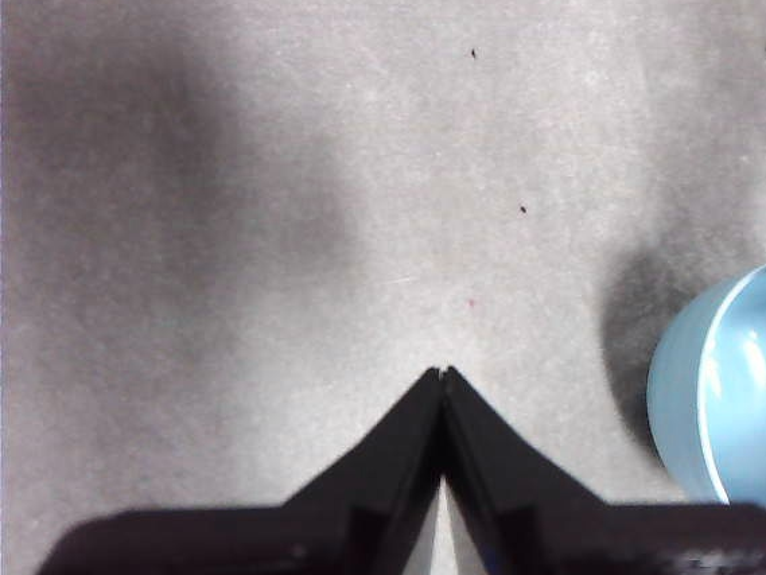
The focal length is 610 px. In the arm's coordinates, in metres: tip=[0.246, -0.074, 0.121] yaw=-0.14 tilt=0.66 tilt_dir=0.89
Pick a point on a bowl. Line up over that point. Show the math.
Bowl: at (762, 396)
Going straight down, the gripper lands at: (330, 400)
Error right in the picture ~ 0.224 m
Error up in the picture ~ 0.000 m
Picture right, in the arm's axes = (cos(yaw), sin(yaw)) = (cos(-0.14), sin(-0.14)) = (0.990, -0.140)
Picture up, in the arm's axes = (-sin(yaw), cos(yaw)) = (0.140, 0.990)
Move = error right * picture right + error up * picture up = 0.224 * (0.990, -0.140) + 0.000 * (0.140, 0.990) = (0.222, -0.031) m
Goal = tip + move = (0.246, -0.074) + (0.222, -0.031) = (0.468, -0.105) m
Length of the move = sqrt(0.222**2 + (-0.031)**2) = 0.224 m
Lined up to begin with (within 0.02 m)? 0.224 >= 0.02, so no
